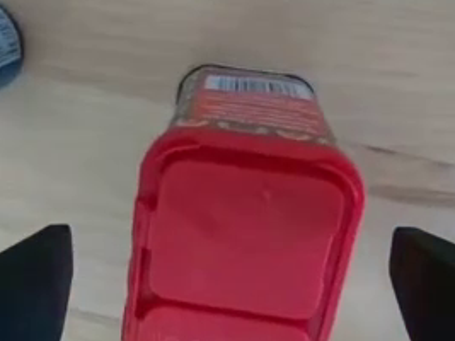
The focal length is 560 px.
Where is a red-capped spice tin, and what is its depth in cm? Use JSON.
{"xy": [249, 202], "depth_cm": 11.4}
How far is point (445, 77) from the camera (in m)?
0.181
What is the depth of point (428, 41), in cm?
17.7
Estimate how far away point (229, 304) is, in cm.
12.3
